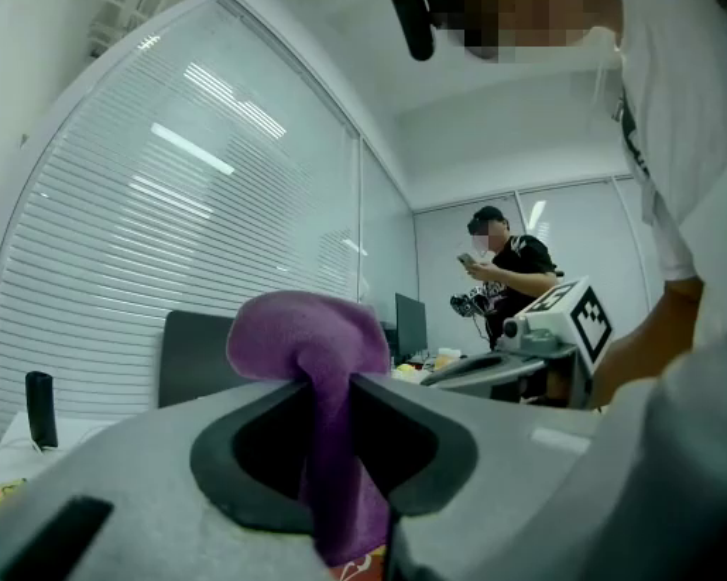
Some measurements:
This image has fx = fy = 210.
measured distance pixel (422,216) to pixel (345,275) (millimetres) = 1718
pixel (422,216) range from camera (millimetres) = 2374
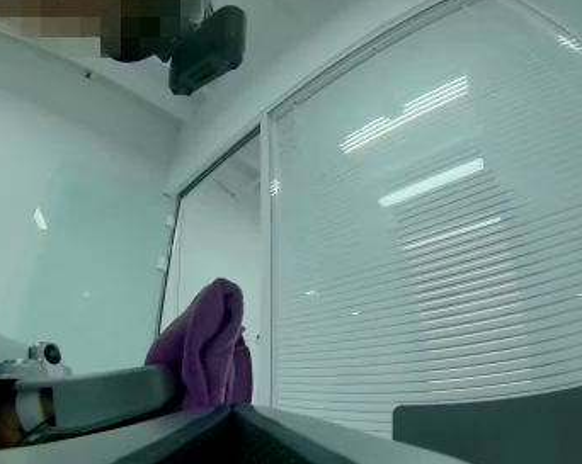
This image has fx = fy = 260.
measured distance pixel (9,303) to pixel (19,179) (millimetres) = 832
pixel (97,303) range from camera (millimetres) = 1183
